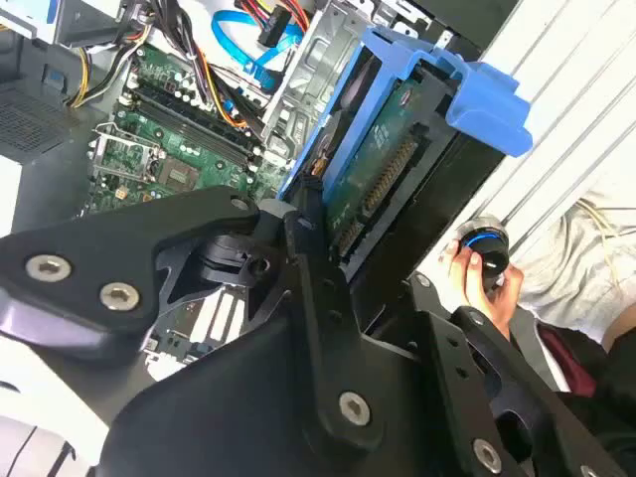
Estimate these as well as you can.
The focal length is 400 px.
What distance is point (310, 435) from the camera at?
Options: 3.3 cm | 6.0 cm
6.0 cm
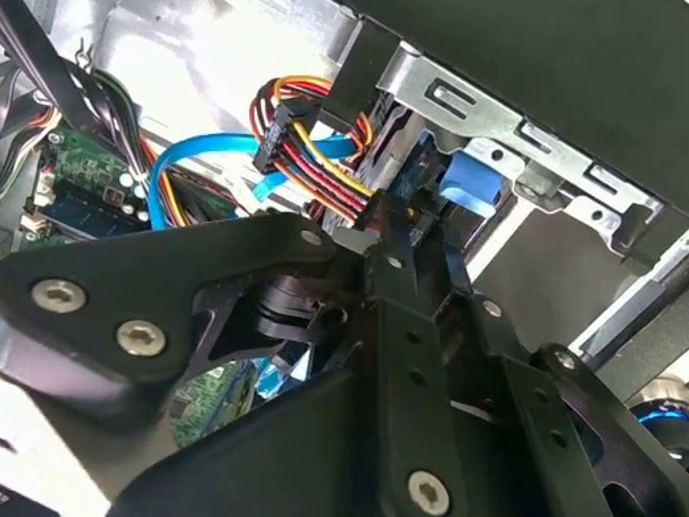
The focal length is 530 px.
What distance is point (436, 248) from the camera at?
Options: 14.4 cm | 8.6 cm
14.4 cm
